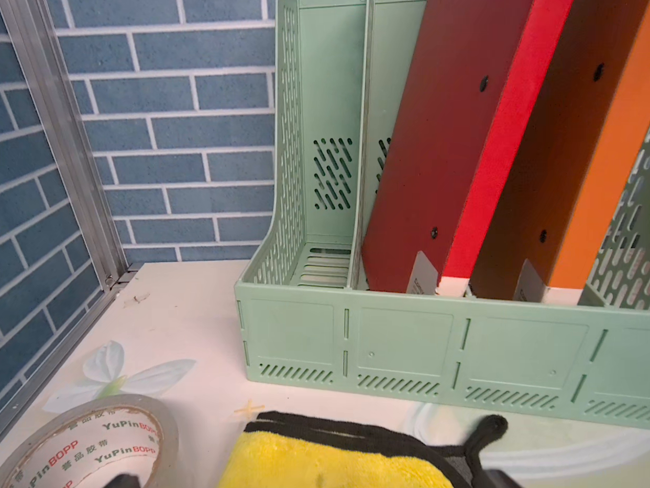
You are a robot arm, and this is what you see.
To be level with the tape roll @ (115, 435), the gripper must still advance 10.0 cm.
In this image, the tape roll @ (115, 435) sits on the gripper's left.
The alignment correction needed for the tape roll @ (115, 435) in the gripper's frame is 13.0 cm left and 10.8 cm down.
